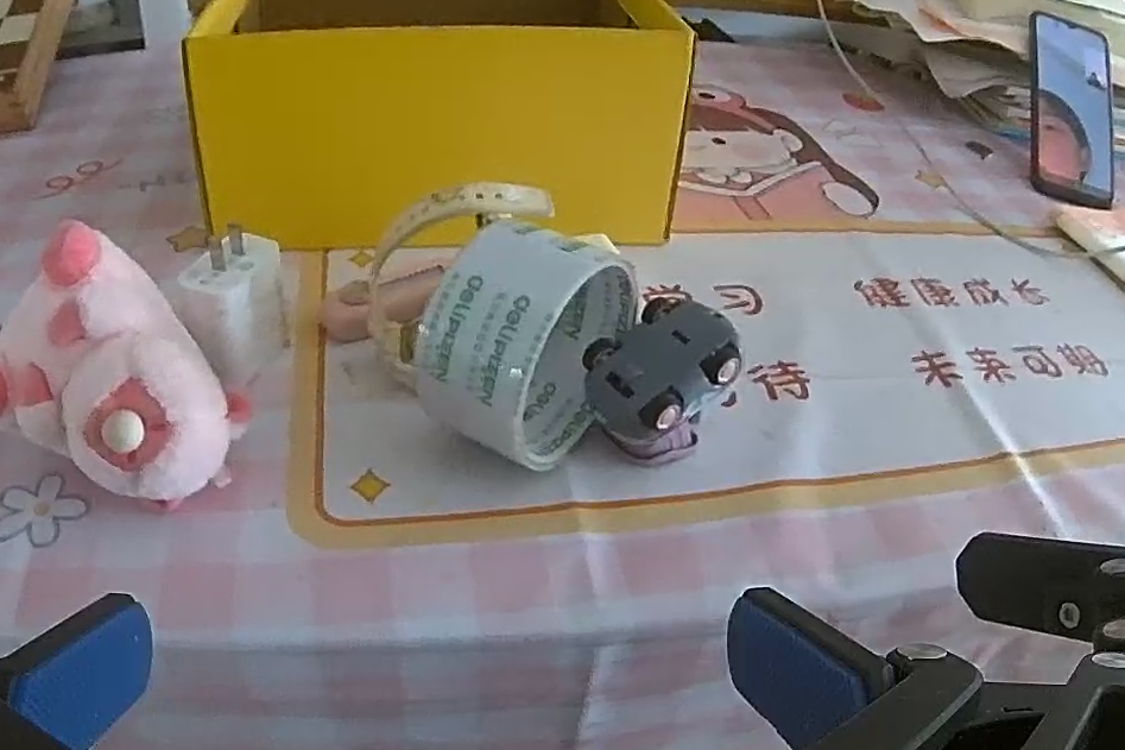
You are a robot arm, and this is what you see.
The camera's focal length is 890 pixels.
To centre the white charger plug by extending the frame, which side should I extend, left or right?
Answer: Left.
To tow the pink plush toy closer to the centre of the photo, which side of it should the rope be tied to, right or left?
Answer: Right.
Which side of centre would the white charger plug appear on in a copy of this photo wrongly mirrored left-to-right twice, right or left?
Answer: Left.
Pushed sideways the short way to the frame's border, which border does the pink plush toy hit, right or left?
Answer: Left.
